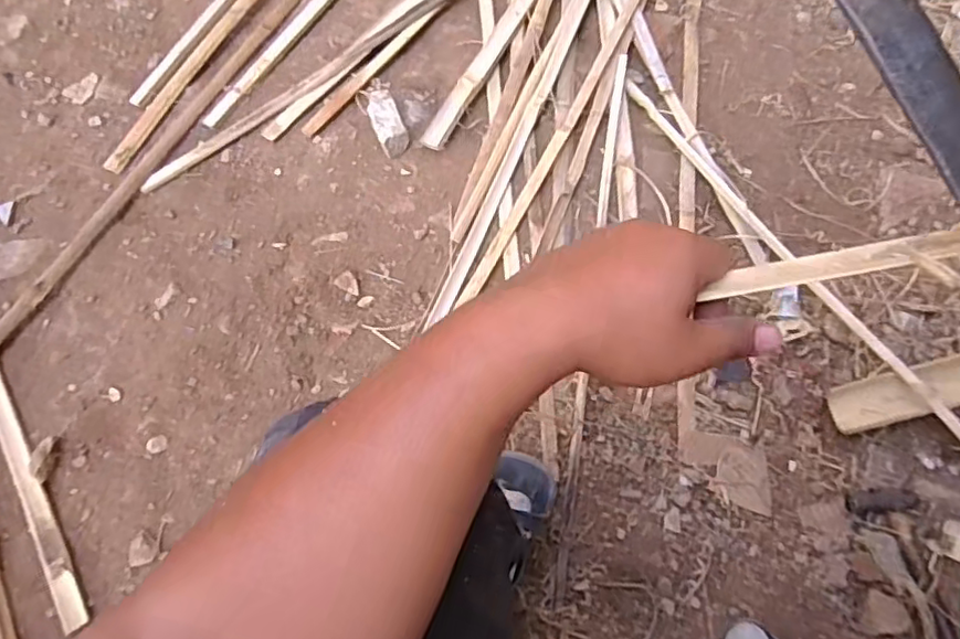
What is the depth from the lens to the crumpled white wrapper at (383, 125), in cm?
92.3
